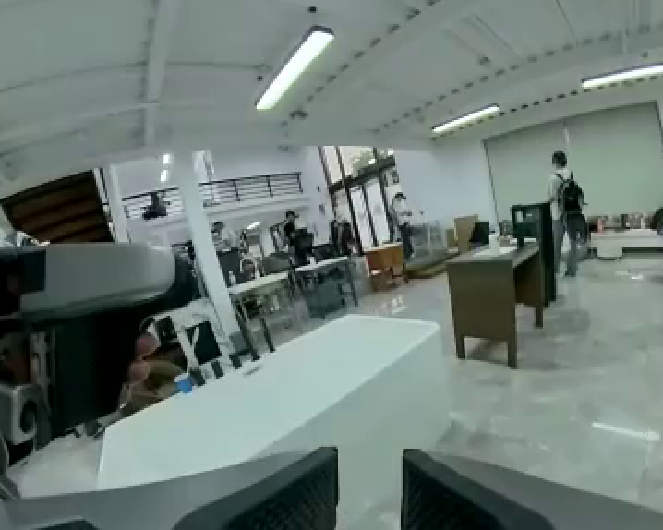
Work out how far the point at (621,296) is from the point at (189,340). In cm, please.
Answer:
Looks like 462 cm.
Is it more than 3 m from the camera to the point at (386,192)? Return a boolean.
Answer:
True
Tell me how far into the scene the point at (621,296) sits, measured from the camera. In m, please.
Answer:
2.01 m.
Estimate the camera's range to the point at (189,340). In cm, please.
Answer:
Estimated at 284 cm.
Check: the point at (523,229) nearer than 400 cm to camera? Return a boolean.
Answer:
True
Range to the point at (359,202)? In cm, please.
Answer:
Roughly 540 cm.
